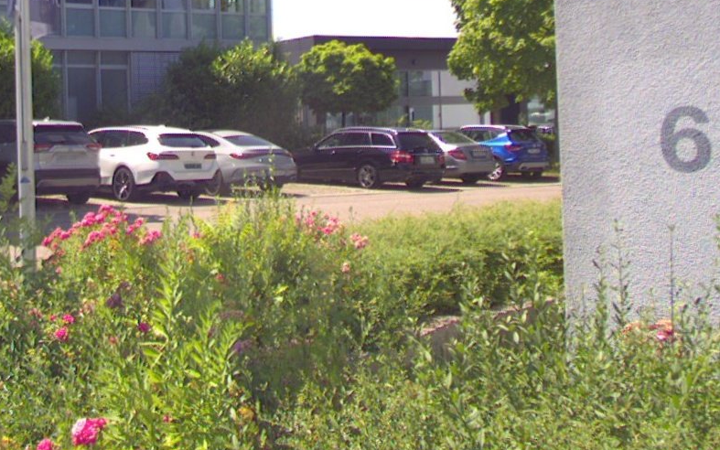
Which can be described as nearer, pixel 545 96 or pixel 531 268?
pixel 531 268

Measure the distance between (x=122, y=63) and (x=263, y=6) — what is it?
6.39 meters

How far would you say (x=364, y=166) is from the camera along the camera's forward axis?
76.1ft

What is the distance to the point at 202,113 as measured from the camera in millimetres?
26816

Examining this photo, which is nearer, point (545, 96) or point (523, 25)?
point (523, 25)

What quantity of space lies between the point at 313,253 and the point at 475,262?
6.88 ft

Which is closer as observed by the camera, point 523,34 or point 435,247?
point 435,247

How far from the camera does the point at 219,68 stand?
26518mm

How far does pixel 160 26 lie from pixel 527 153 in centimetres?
1215

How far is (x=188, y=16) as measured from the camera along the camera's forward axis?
30175 millimetres

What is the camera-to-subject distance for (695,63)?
6056mm

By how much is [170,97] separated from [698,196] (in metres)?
22.1

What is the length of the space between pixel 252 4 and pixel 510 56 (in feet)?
30.4

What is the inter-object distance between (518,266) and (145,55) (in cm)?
2153

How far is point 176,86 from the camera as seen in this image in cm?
2721

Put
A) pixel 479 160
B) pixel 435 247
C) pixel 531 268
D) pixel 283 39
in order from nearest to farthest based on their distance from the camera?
pixel 435 247 → pixel 531 268 → pixel 479 160 → pixel 283 39

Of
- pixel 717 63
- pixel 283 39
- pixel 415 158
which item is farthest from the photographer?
pixel 283 39

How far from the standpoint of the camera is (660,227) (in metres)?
6.32

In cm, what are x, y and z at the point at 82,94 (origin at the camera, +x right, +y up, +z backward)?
(-866, 389, -2761)

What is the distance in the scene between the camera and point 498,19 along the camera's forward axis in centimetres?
2935

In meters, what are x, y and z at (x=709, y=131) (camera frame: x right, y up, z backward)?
(2.03, 0.57, -6.00)

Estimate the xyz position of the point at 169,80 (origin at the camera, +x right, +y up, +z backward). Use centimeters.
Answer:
(-573, 424, -2724)

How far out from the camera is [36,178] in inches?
246
